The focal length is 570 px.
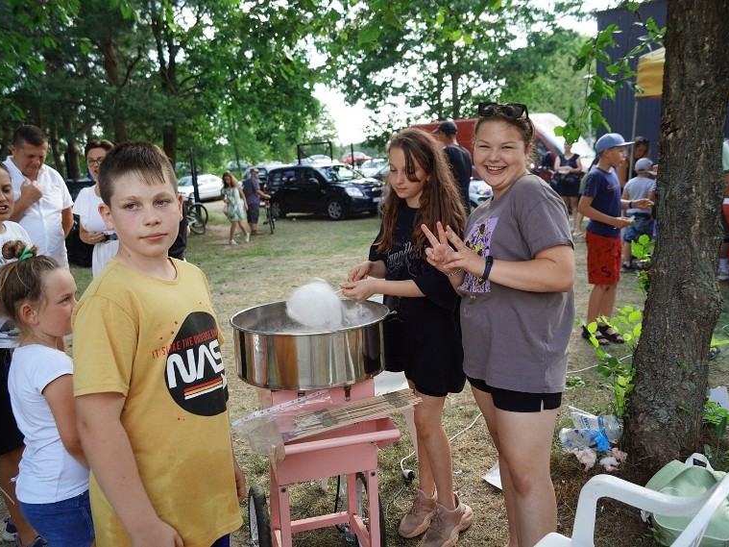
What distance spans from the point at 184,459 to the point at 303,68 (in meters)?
8.00

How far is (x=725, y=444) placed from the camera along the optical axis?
2838 millimetres

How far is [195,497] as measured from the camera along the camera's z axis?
4.84 feet

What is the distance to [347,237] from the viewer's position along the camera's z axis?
12.9m

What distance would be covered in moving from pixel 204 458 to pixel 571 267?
1222 millimetres

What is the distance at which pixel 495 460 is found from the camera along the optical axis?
3.27m

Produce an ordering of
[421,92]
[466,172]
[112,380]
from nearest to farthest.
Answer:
[112,380], [466,172], [421,92]

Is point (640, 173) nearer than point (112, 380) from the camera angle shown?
No

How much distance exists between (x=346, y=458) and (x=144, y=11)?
34.7 feet

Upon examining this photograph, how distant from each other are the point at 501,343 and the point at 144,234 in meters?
1.17

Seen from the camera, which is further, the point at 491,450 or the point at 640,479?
the point at 491,450

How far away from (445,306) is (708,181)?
1384 mm

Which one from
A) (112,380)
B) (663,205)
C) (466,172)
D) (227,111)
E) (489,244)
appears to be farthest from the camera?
(227,111)

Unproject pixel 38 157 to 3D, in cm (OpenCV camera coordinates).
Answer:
(-194, -69, 342)

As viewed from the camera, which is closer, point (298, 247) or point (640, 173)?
point (640, 173)

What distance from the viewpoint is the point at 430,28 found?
14.4ft

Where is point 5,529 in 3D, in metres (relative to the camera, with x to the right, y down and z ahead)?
(-1.79, 1.27, 2.85)

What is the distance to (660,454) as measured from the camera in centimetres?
270

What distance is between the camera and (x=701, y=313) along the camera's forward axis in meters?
2.60

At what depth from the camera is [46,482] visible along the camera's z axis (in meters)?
1.69

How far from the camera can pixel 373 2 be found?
2.98 meters

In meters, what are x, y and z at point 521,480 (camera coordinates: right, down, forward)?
(0.54, 0.72, 1.97)

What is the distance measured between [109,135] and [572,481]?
46.1ft
